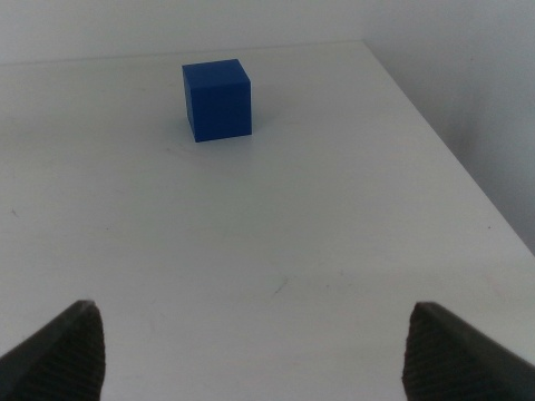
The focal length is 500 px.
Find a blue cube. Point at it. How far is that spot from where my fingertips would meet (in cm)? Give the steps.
Where the fingertips would meet: at (257, 333), depth: about 11.9 cm
Blue cube: at (219, 96), depth: about 42.3 cm
Ahead = object depth - fingertip depth = 42.3 - 11.9 = 30.4 cm
Right of the fingertips: about -1.6 cm
Down from the fingertips: about -11.8 cm
Straight-line distance = sqrt(ahead^2 + right^2 + down^2) = sqrt(30.4^2 + (-1.6)^2 + (-11.8)^2) = 32.6 cm
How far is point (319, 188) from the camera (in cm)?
38.4
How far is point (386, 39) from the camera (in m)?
0.63
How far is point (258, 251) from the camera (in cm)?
33.1
